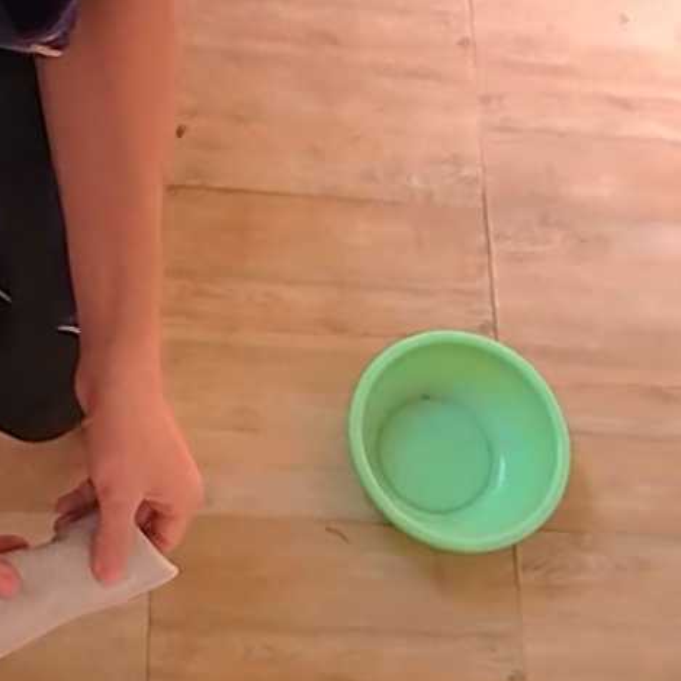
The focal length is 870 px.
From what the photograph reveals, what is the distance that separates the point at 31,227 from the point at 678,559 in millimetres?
1266

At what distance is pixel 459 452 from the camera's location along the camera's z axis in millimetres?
1435

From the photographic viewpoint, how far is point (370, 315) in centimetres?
150.9

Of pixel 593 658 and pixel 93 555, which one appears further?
pixel 593 658

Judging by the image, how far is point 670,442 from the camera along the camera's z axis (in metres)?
1.55

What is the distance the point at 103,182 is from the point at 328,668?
1035 mm

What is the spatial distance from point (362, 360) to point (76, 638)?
63.7 cm

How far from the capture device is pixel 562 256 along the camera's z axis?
66.00 inches

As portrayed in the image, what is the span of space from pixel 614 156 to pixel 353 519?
86.9cm

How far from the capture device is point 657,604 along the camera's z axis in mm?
1432

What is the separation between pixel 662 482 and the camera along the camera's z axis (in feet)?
4.97

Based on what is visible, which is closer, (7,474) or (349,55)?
(7,474)

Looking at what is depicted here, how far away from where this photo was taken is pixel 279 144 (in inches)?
62.55

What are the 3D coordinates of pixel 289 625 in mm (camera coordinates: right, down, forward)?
(-79, 433, 1299)

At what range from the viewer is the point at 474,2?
1.81 meters

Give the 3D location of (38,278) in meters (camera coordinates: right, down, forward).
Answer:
(-0.190, -0.040, 0.529)

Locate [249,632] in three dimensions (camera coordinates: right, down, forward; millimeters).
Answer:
(-138, 439, 1273)

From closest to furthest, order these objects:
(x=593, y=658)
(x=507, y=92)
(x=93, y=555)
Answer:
1. (x=93, y=555)
2. (x=593, y=658)
3. (x=507, y=92)

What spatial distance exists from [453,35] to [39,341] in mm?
1333

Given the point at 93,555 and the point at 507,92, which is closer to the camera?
the point at 93,555

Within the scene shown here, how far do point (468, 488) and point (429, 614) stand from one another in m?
0.21

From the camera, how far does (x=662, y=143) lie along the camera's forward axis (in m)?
1.80

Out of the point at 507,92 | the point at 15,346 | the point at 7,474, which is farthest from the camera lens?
the point at 507,92
